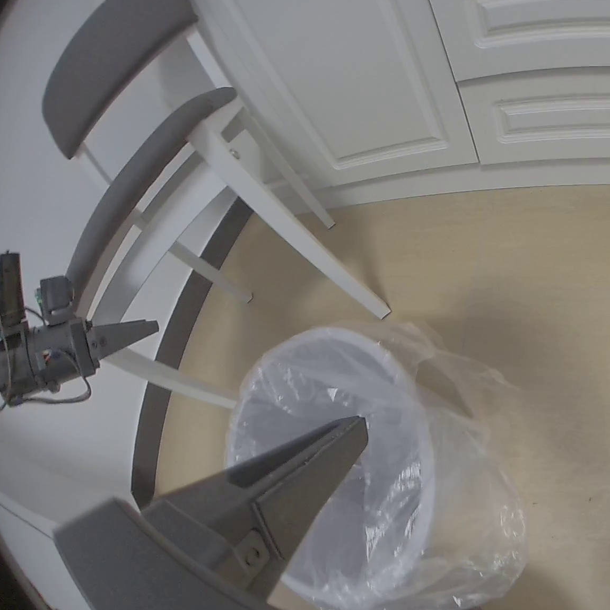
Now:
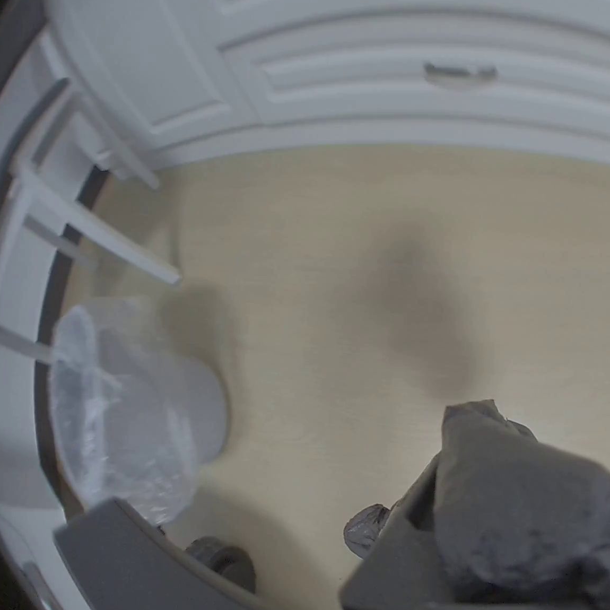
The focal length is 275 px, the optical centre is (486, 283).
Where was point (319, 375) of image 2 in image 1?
[600, 399]
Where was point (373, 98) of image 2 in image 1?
[605, 144]
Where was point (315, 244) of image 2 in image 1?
[566, 276]
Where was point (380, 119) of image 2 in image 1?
[602, 163]
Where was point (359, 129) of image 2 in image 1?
[578, 172]
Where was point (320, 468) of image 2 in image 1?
[606, 493]
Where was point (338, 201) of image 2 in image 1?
[575, 237]
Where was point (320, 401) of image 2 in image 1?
[604, 425]
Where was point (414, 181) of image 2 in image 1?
out of view
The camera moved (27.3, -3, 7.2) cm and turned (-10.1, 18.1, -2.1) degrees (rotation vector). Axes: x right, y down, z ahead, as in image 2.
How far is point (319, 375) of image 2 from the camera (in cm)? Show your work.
Match in image 1: (600, 399)
Lens distortion: too large to triangulate
Estimated depth ~ 34.4 cm
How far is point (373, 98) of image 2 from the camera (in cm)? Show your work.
Match in image 1: (605, 144)
Lens distortion: too large to triangulate
Estimated depth ~ 38.0 cm
